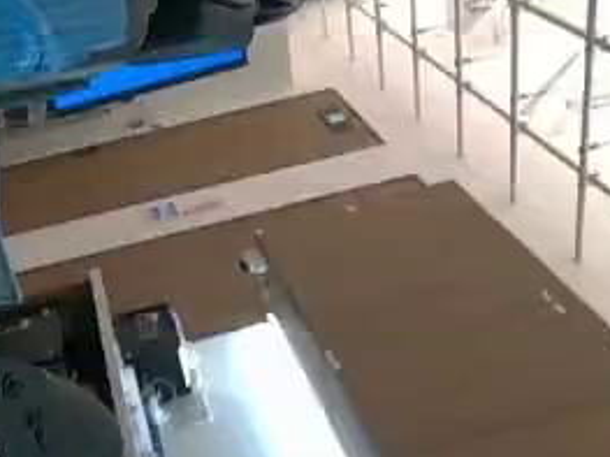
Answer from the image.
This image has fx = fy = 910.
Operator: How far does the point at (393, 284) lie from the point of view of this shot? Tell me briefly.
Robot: Relative to the camera, the point at (393, 284) sits at a depth of 3.40 meters.
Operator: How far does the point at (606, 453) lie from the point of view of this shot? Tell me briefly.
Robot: Relative to the camera, the point at (606, 453) sits at a depth of 2.67 meters.
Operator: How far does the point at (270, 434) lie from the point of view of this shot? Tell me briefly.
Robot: Relative to the camera, the point at (270, 434) sits at a depth of 2.98 meters.
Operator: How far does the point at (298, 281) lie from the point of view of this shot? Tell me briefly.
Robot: Relative to the camera, the point at (298, 281) sits at a depth of 3.44 meters.
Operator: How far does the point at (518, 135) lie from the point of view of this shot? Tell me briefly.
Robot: Relative to the camera, the point at (518, 135) sits at a depth of 4.27 meters.
